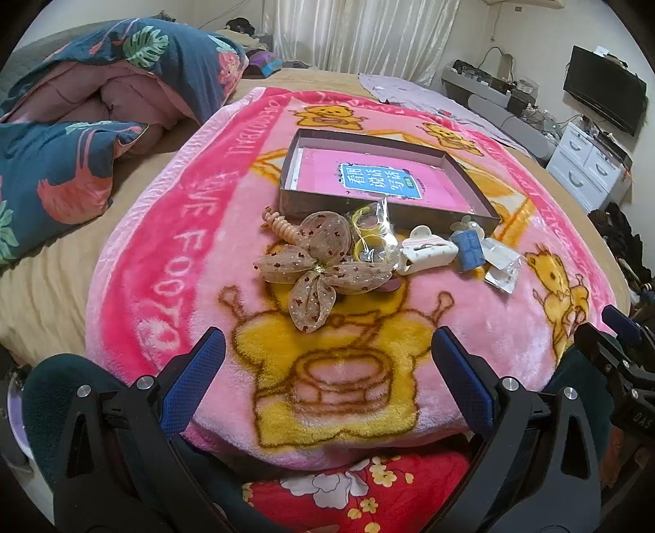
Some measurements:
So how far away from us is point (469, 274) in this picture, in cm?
26.1 cm
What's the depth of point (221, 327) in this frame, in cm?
19.5 cm
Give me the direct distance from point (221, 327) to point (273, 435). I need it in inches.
4.0 in
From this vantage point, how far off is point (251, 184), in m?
0.337 m
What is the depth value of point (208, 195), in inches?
12.3 in
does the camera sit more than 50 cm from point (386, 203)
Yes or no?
no
